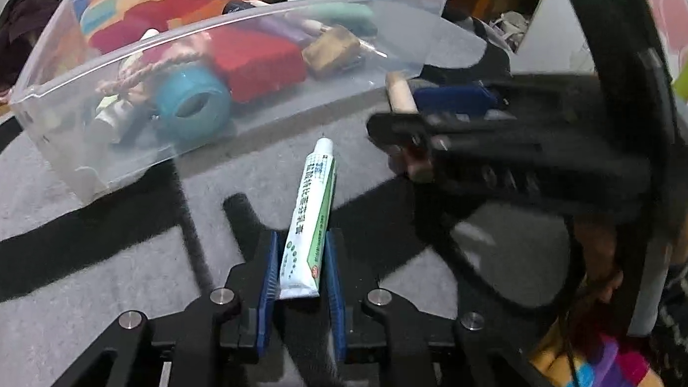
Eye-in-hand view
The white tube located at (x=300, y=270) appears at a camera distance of 10.8 centimeters.
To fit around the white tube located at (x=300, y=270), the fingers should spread 1.5 centimeters.
